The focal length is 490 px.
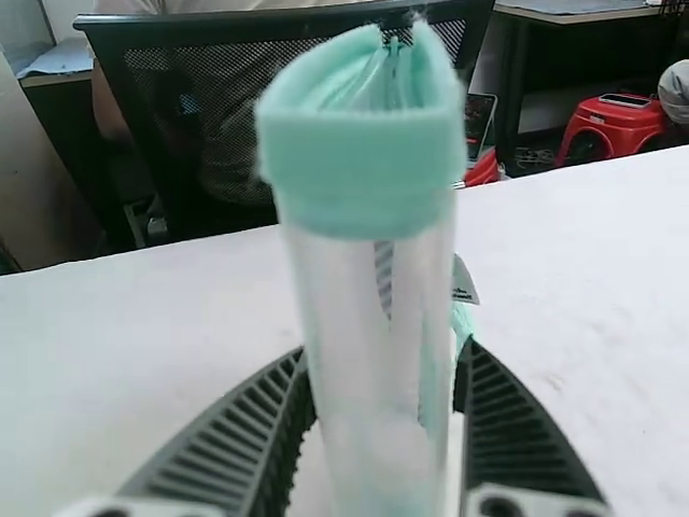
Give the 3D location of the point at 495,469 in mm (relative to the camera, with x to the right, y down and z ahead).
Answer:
(29, 38, 88)

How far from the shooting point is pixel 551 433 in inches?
3.65

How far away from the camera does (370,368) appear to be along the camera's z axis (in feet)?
0.36

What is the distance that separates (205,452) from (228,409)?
0.040 feet

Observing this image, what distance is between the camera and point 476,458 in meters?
0.09

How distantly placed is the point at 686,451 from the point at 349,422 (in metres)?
0.21

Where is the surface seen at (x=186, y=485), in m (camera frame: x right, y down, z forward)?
(-0.026, 0.040, 0.086)

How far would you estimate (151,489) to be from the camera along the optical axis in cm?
8.5

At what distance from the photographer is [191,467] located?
90 mm

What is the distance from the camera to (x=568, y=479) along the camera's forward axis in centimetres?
8.3

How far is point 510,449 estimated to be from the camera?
0.09 metres

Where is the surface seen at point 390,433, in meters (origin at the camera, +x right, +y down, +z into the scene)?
(0.014, 0.044, 0.120)

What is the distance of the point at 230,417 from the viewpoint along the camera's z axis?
10.2 centimetres

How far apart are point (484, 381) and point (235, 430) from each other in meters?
0.06

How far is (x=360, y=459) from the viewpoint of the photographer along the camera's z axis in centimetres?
12.6
